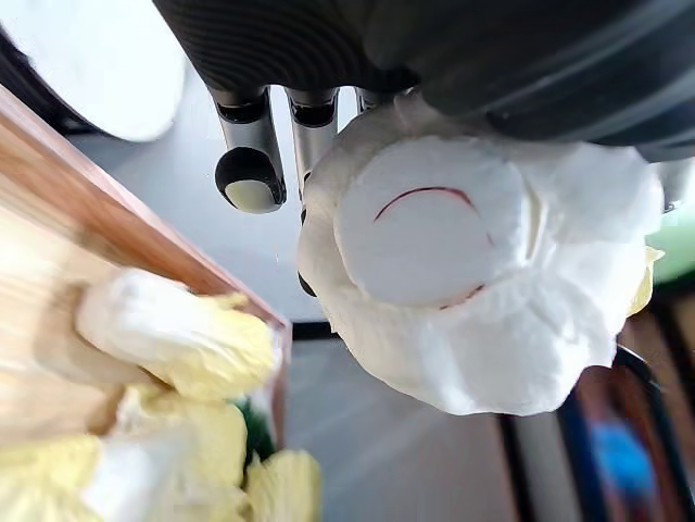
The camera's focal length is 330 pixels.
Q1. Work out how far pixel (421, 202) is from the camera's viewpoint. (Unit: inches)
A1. 3.2

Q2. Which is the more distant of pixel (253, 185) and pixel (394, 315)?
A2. pixel (253, 185)

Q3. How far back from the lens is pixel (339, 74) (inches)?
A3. 3.3

